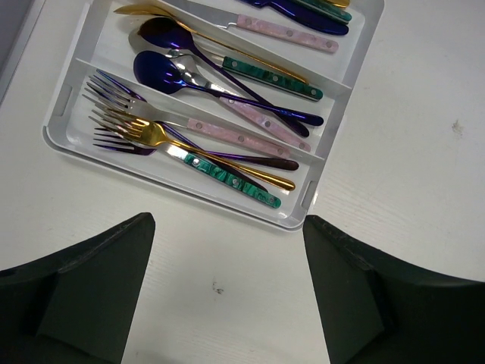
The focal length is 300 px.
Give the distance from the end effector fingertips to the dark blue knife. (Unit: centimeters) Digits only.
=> 27.7
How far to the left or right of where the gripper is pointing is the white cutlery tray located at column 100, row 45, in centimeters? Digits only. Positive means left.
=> 13.5
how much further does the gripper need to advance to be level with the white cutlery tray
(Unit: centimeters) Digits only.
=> 21.4
